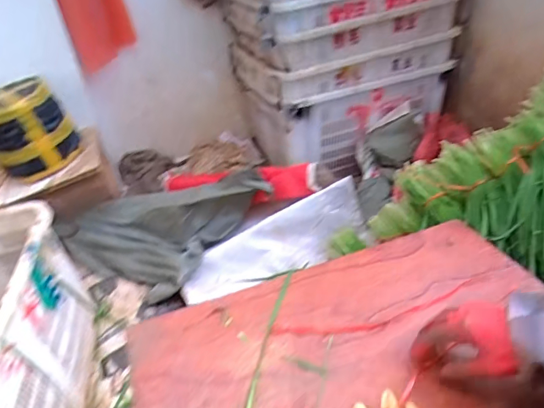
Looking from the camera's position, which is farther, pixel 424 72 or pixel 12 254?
pixel 424 72

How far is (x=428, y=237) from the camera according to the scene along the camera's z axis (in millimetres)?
716

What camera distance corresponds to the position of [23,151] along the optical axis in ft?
4.007

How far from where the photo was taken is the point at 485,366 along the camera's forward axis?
17.07 inches

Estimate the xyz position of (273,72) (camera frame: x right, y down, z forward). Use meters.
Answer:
(0.006, -0.426, 1.382)

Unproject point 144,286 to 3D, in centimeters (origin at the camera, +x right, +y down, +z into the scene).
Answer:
(-35.9, 23.2, 118.7)

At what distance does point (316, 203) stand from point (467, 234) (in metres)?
0.537

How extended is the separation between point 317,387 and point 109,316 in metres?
0.778

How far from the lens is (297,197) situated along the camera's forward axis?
131.4 centimetres

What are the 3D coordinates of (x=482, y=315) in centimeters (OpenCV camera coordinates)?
(23.4, 12.4, 46.1)

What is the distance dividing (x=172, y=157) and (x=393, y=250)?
1.570 metres

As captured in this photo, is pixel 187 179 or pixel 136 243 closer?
pixel 136 243

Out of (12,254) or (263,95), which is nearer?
(12,254)

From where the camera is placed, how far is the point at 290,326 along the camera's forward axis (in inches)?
23.35

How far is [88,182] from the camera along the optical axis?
1.281 metres

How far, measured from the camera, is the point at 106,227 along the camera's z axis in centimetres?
131.8

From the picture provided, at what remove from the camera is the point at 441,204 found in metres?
0.943

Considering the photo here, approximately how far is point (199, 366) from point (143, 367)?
7.5cm

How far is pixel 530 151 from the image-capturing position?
2.859 feet

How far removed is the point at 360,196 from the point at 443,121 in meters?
0.408

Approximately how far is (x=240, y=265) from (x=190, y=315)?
58.8 cm

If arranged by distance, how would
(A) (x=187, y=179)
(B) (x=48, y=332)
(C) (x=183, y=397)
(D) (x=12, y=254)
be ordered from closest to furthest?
(C) (x=183, y=397)
(B) (x=48, y=332)
(D) (x=12, y=254)
(A) (x=187, y=179)

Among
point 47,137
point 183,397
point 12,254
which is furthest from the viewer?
point 47,137
